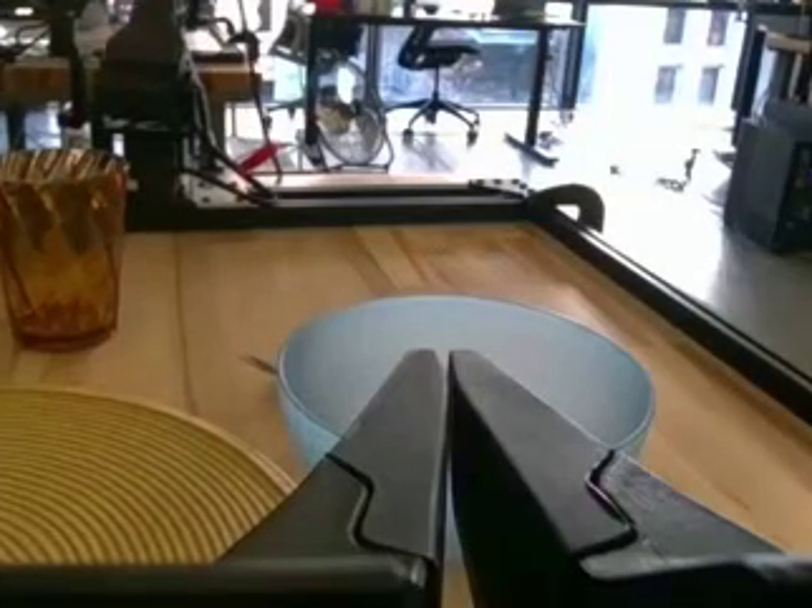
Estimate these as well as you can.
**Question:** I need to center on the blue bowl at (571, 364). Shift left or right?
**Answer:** Going by the photo, right.

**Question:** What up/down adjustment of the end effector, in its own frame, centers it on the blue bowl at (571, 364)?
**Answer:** It's 145 mm down in the gripper's frame.

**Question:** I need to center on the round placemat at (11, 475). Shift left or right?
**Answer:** Going by the photo, left.

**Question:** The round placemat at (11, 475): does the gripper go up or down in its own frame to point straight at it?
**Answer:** It's down.

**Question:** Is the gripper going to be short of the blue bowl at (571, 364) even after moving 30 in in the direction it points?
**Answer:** no

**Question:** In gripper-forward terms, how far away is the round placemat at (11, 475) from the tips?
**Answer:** Close to 231 mm.

